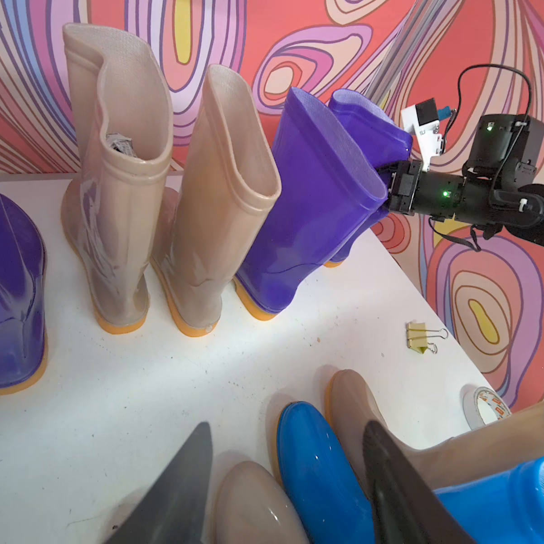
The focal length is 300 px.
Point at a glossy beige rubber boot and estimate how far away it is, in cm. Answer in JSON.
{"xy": [115, 184], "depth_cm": 19.3}
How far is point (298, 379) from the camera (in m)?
0.45
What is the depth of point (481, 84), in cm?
57.7
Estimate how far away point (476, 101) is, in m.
0.59
